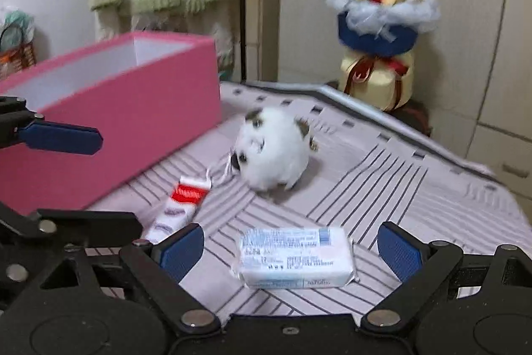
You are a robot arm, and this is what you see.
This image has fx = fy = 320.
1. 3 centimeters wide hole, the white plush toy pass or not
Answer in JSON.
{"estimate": false}
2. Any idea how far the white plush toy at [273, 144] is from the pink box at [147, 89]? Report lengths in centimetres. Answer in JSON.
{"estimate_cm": 14.2}
